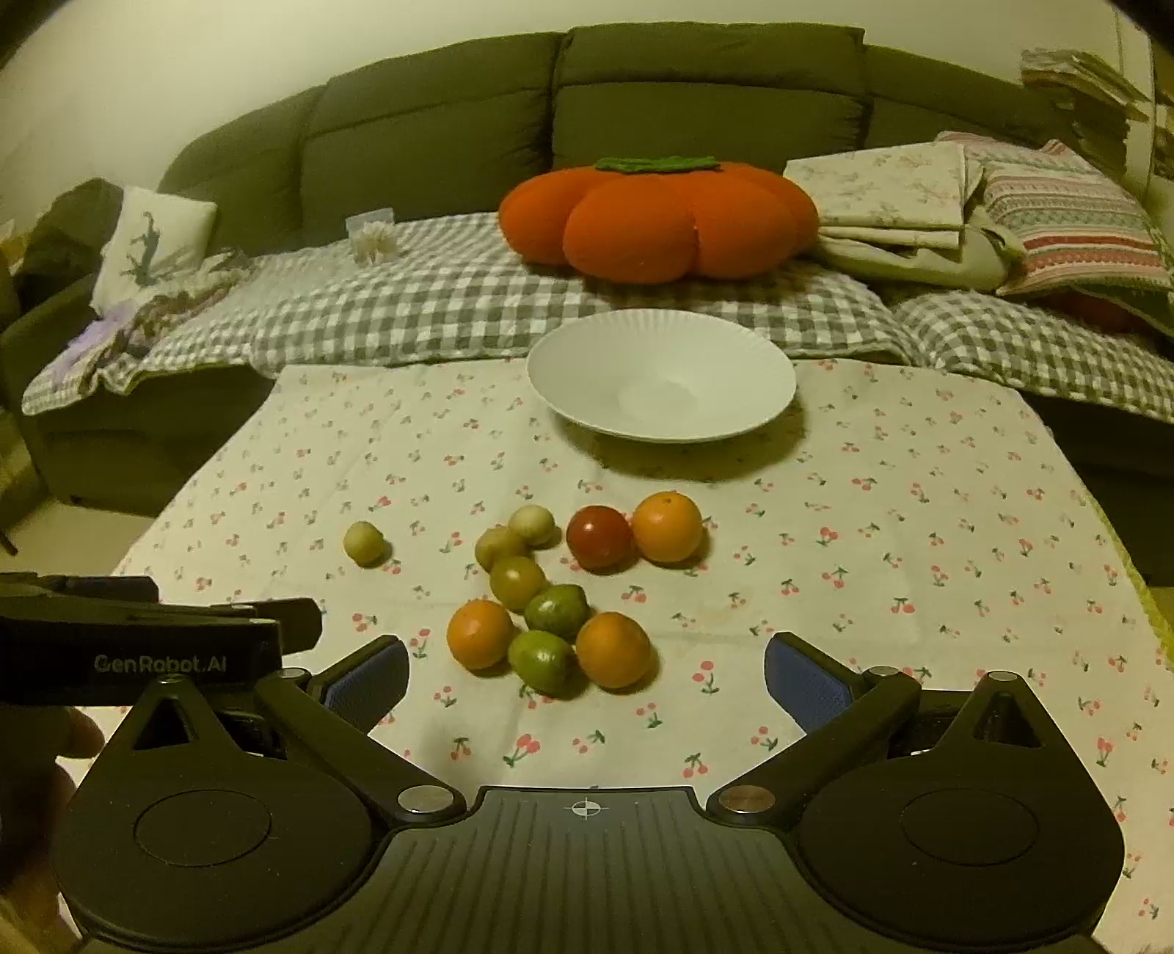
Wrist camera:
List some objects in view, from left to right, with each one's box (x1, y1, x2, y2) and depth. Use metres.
green sofa: [0, 23, 1174, 581]; 0.840 m
checkered blanket: [23, 214, 915, 415]; 0.531 m
green fruit: [343, 521, 387, 567]; 0.318 m
clear plastic container: [346, 208, 395, 266]; 0.648 m
orange fruit: [446, 599, 514, 671]; 0.250 m
green fruit: [475, 525, 527, 572]; 0.299 m
green fruit: [490, 556, 547, 613]; 0.281 m
orange pumpkin pillow: [498, 157, 818, 284]; 0.445 m
green fruit: [508, 630, 574, 696]; 0.240 m
green fruit: [508, 504, 555, 547]; 0.316 m
green fruit: [525, 584, 591, 642]; 0.262 m
white plate: [528, 309, 796, 443]; 0.460 m
red tomato: [566, 506, 634, 570]; 0.298 m
orange fruit: [575, 612, 655, 689]; 0.237 m
orange fruit: [631, 491, 704, 564]; 0.294 m
folded floral fabric: [785, 142, 967, 234]; 0.524 m

